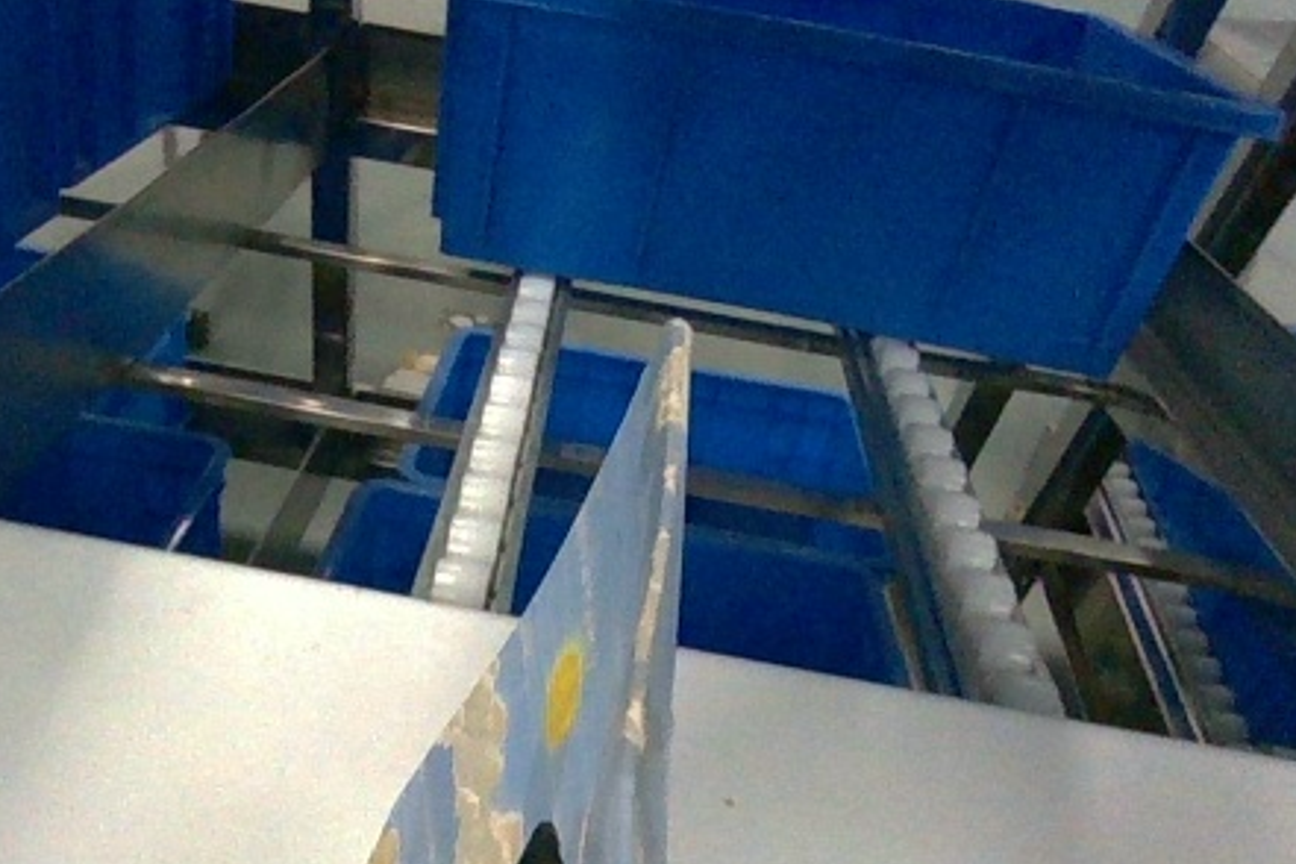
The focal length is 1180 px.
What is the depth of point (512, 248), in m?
0.745
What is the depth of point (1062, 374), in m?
0.827
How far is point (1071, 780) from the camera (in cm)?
36.1
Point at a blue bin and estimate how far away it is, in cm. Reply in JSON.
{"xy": [1044, 163], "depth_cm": 66.3}
